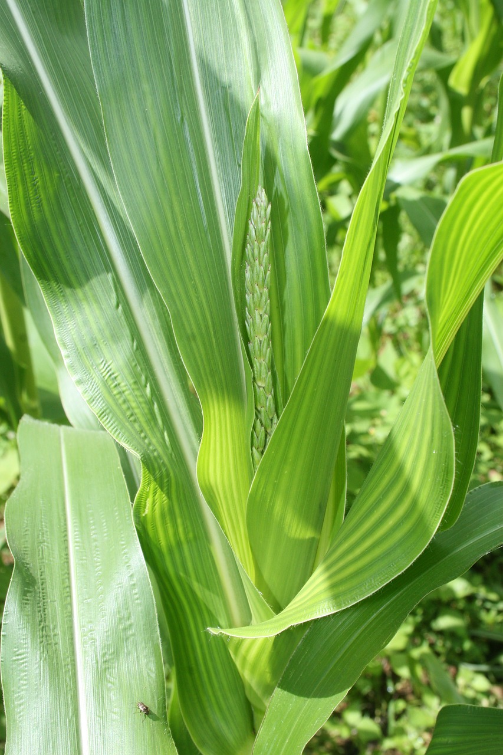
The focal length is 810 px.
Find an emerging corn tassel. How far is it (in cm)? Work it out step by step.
Location: (260, 322)
Opposite edges: (256, 467), (258, 189)
Size in the image = sqrt((258 - 256)^2 + (467 - 189)^2) = 278 px
Real size: about 17.0 cm
Depth = focal length * real size / size in the image = 810 * 17.0 / 278 = 49.5 cm
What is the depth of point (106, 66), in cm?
52.6
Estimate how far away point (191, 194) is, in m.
0.55
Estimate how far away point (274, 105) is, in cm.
55.4
